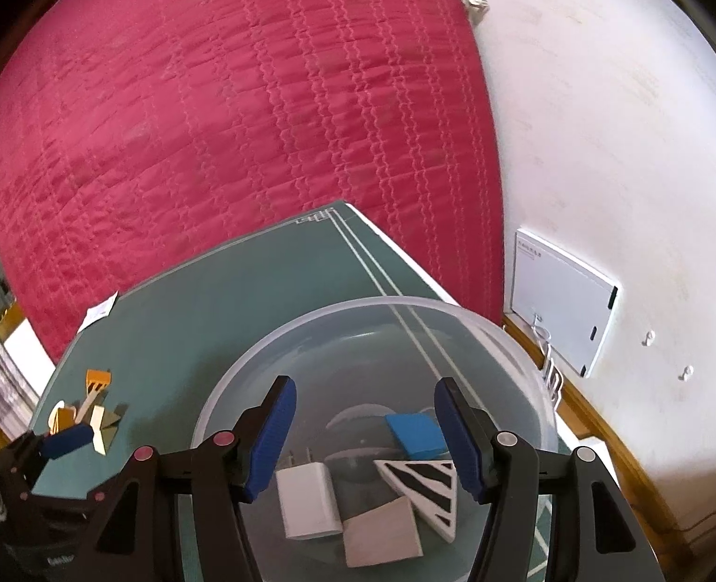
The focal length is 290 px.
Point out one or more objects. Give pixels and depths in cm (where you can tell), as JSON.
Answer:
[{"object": "blue block", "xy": [417, 434], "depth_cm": 14.6}, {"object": "white box", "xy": [560, 298], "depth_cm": 69.6}, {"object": "clear plastic bowl", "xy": [316, 326]}, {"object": "green mat", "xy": [213, 307], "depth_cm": 37.4}, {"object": "grey block", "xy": [381, 532], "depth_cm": 9.7}, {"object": "black-and-white striped wedge", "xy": [428, 486], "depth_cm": 11.0}]

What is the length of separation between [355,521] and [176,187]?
0.72m

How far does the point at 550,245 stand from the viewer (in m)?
0.68

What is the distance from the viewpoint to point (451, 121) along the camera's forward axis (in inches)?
25.82

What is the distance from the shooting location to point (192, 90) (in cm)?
46.4

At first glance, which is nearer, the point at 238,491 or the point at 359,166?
the point at 238,491

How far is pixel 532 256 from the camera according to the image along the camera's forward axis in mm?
775

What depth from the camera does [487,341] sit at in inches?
7.29

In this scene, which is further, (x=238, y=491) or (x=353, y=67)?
(x=353, y=67)

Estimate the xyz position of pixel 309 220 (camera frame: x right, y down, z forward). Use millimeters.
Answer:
(-101, -148, 586)

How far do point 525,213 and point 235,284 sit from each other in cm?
80.5

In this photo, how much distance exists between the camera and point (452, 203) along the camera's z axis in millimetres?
764

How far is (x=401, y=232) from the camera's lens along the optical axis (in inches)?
29.92

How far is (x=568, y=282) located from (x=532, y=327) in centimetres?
27.1

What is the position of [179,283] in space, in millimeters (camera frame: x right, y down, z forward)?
(-359, -20, 501)

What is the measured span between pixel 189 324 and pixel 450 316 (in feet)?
1.11

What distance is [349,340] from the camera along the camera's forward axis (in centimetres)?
24.2

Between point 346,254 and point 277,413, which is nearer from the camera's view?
point 277,413
